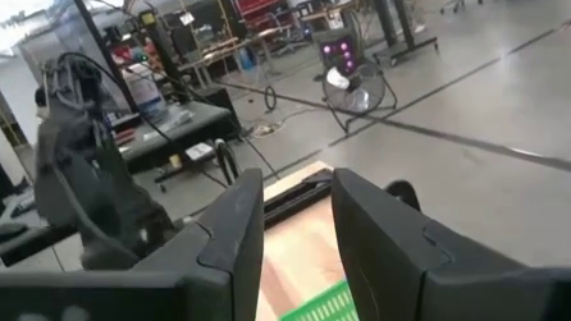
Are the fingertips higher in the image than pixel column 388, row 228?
yes
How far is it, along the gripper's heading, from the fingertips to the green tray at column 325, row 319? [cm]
approximately 26.9 centimetres
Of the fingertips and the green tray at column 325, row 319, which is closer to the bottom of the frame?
the green tray at column 325, row 319
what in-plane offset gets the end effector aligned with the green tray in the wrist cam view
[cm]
right by 6.9 centimetres, down by 34.1 centimetres
